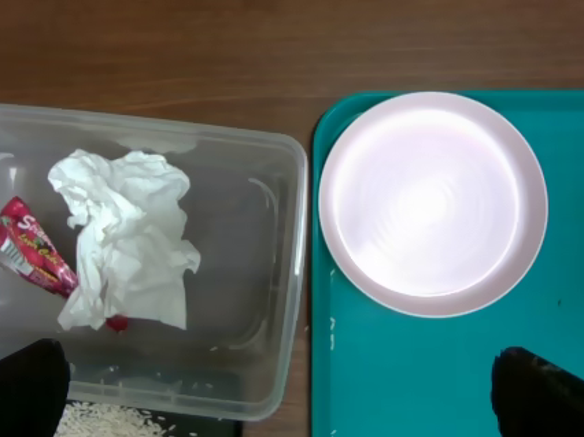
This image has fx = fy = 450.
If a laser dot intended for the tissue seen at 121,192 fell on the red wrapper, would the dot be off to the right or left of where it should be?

left

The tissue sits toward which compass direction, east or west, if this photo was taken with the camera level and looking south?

east

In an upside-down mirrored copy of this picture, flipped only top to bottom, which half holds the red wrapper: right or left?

left

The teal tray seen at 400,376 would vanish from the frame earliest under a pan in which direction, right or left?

left

